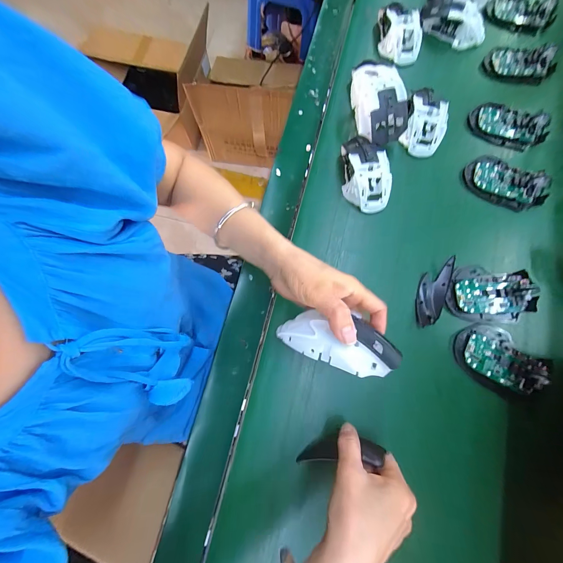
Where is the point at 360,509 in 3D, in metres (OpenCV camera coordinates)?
(0.064, 0.185, 0.218)

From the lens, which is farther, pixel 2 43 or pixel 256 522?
pixel 256 522

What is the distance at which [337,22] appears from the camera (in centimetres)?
46.5

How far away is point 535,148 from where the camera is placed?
41.9 centimetres

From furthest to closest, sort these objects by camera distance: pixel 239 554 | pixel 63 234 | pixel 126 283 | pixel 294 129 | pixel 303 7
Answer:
pixel 303 7
pixel 294 129
pixel 239 554
pixel 126 283
pixel 63 234

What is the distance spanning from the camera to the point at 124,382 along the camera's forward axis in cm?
23.6

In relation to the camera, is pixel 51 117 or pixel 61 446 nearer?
pixel 51 117

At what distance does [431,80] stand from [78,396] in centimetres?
63.1

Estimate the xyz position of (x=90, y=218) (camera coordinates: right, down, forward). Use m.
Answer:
(-0.133, -0.044, 0.187)

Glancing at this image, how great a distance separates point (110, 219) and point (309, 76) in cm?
41.0

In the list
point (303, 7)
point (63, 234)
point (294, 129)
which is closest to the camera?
point (63, 234)

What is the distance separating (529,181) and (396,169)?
18.2 centimetres

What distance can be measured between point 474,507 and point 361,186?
0.427m

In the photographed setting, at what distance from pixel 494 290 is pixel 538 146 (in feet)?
0.855

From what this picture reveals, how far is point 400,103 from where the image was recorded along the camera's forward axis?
0.368 m

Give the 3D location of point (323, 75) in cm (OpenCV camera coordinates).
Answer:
(6.8, -33.0, 43.1)

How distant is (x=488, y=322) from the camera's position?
1.148ft

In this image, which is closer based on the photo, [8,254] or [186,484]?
[8,254]

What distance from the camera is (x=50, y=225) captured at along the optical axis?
17.0 cm

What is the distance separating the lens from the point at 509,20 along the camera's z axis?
1.549ft

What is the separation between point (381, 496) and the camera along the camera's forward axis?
22.6cm

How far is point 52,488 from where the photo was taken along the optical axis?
0.624 feet

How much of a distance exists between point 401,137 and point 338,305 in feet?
1.066
